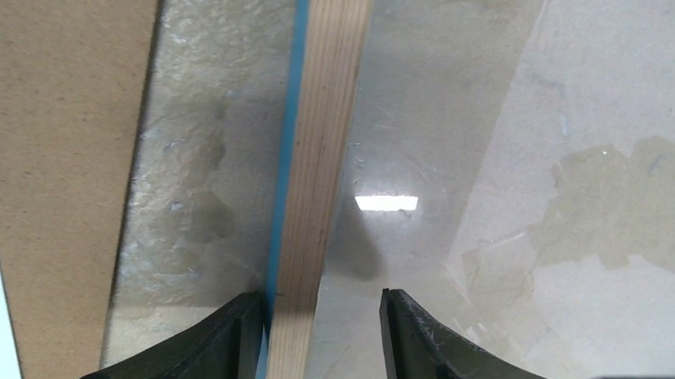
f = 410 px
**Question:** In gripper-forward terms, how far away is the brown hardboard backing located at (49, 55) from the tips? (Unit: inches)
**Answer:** 0.6 inches

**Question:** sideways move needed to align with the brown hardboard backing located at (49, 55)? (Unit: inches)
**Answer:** left by 2.5 inches

